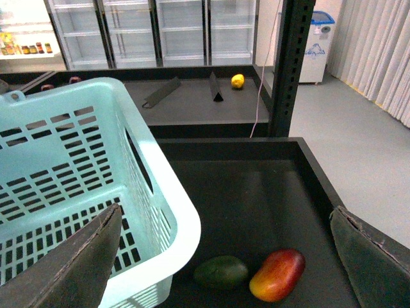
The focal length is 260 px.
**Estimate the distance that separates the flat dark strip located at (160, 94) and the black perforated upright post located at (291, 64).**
774 mm

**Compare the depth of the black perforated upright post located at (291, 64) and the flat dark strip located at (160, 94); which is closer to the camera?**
The black perforated upright post

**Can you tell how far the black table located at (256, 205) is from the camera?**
665 mm

